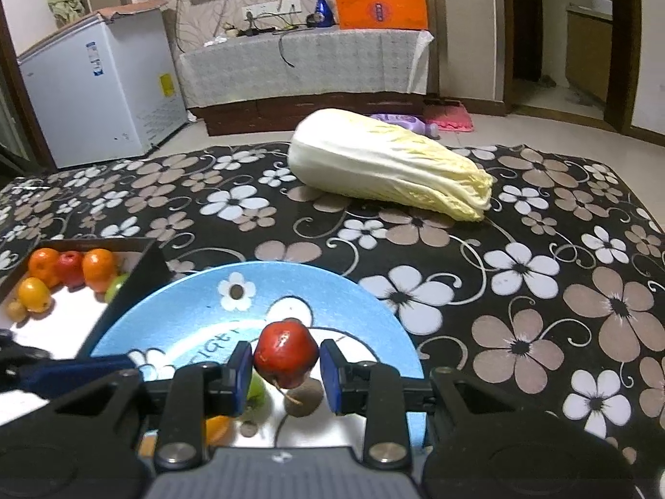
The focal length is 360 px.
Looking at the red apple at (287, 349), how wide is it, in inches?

approximately 1.0 inches

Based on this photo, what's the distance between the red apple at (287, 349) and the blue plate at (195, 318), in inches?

approximately 5.2 inches

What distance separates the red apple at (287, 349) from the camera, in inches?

approximately 5.4 inches

